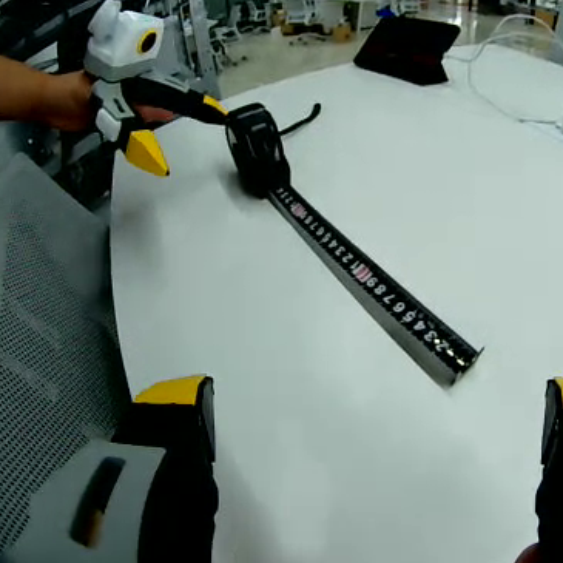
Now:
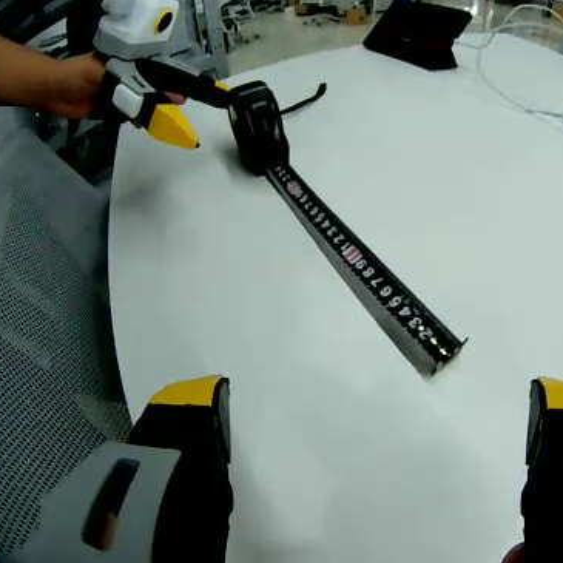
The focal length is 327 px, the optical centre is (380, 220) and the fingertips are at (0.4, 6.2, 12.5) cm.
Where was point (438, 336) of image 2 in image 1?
[454, 348]
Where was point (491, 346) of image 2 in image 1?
[505, 353]
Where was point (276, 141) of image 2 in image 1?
[277, 162]
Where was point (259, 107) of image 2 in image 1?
[259, 129]
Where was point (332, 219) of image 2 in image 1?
[339, 239]
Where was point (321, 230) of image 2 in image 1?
[329, 250]
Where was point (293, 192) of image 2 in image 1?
[297, 213]
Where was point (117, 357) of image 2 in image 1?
[126, 381]
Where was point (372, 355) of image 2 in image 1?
[385, 367]
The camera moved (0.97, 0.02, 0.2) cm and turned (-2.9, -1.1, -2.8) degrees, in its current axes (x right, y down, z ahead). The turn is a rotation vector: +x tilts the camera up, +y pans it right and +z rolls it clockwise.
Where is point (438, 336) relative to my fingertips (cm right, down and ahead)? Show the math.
Match in image 1: (454, 348)
Lens distortion: too large to triangulate
Depth by eye ≈ 18.4 cm
Right of the camera ≈ 3.4 cm
Down from the camera ≈ 7.0 cm
Offset = (right, down, depth) − fingertips = (3.4, 7.0, 18.4) − (0.4, 6.2, 12.5) = (3.0, 0.8, 5.9) cm
Would the fingertips close on that exact spot? no
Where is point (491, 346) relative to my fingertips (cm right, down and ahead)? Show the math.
Match in image 1: (505, 353)
Lens distortion: too large to triangulate
Depth by eye ≈ 19.3 cm
Right of the camera ≈ 7.2 cm
Down from the camera ≈ 8.2 cm
Offset = (right, down, depth) − fingertips = (7.2, 8.2, 19.3) − (0.4, 6.2, 12.5) = (6.8, 2.0, 6.8) cm
Would the fingertips close on that exact spot? no
